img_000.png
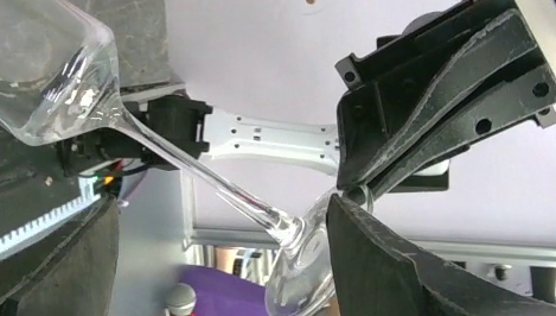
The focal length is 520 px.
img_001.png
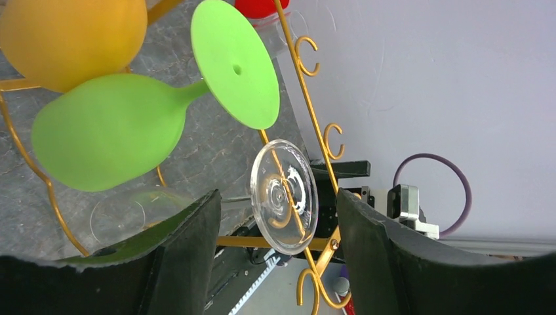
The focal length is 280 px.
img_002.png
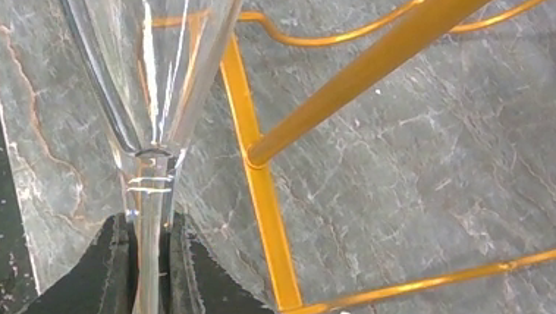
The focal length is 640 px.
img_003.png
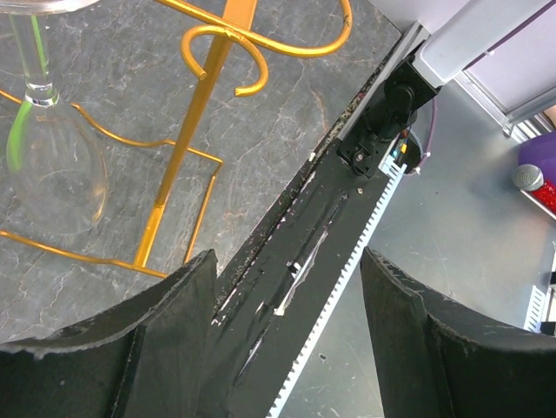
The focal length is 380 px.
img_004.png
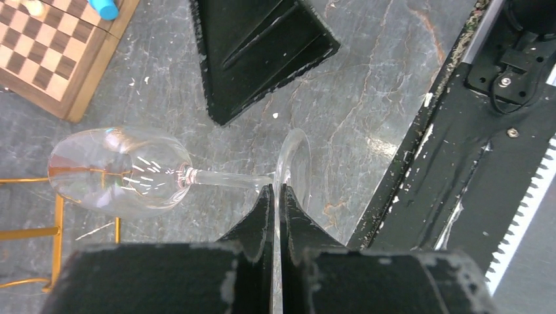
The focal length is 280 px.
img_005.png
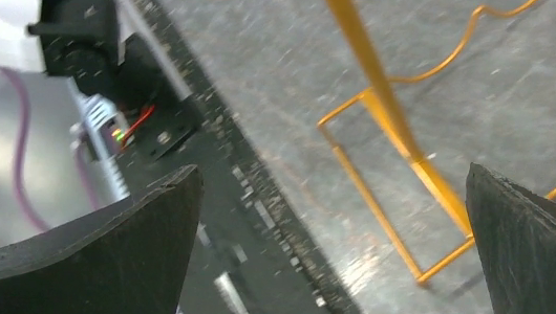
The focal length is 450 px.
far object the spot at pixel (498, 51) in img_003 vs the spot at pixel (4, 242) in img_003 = the spot at pixel (498, 51) in img_003
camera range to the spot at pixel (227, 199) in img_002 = 34.1 centimeters
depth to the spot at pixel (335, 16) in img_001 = 71.6 centimeters
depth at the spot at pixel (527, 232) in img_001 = 69.1 centimeters
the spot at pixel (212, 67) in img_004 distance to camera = 13.3 centimeters
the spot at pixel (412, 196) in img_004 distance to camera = 31.6 centimeters
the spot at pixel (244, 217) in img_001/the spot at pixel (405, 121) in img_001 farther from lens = the spot at pixel (405, 121) in img_001
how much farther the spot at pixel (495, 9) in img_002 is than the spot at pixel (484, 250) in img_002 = 6.5 centimeters
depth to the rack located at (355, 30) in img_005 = 18.5 centimeters
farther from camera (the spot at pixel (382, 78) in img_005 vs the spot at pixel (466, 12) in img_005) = the spot at pixel (466, 12) in img_005
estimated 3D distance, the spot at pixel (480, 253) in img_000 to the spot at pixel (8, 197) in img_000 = 74.2 centimeters
